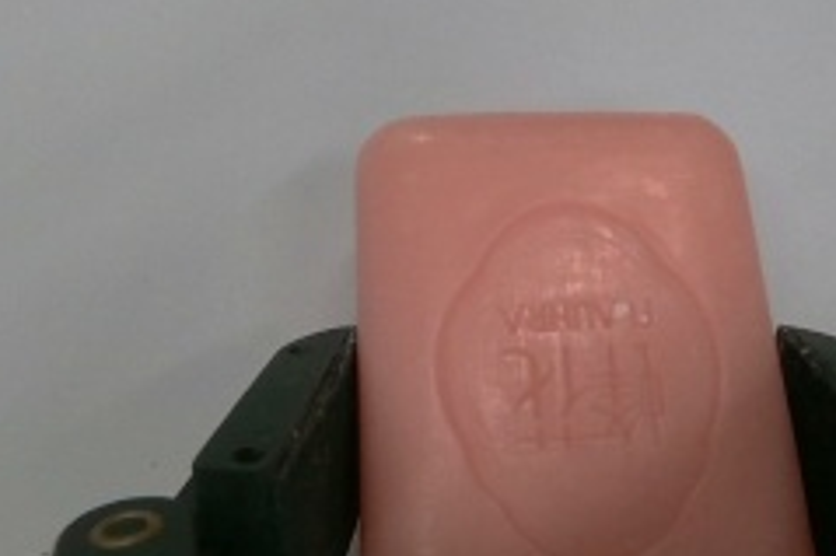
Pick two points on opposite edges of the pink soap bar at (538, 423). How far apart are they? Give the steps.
True size ≈ 4.6 cm
Edge pixels: (366, 438), (784, 403)
Size in pixels = sqrt((784 - 366)^2 + (438 - 403)^2) = 419 px
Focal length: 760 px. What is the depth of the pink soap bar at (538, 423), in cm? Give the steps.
Depth = focal length * true size / size in pixels = 760 * 4.6 / 419 = 8.3 cm
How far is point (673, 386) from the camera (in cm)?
8.2
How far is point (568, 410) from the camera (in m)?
0.081
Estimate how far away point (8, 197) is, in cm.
12.4
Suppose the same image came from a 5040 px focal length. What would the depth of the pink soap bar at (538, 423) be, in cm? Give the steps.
Depth = focal length * true size / size in pixels = 5040 * 4.6 / 419 = 55.3 cm
